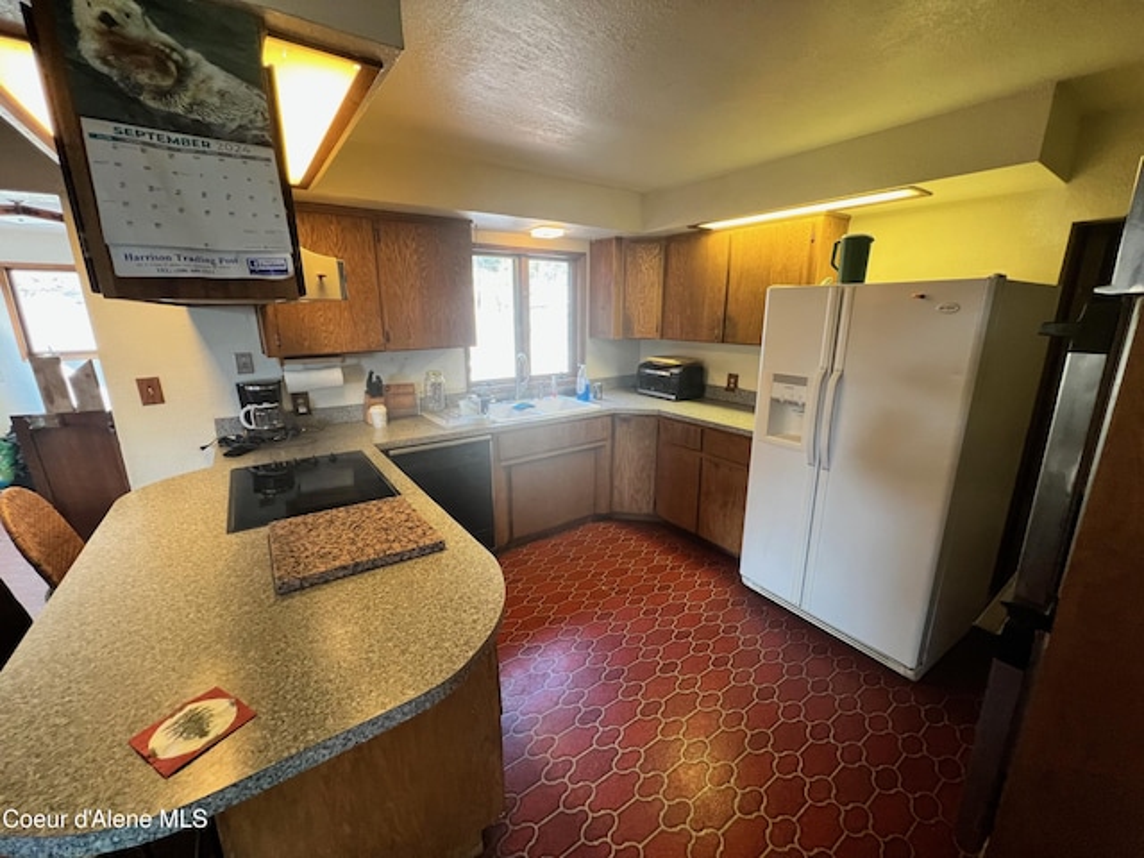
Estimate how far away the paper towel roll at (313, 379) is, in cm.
247.4
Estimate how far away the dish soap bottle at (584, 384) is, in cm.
348.4
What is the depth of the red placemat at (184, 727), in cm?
71.0
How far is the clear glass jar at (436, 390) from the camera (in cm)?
296.1
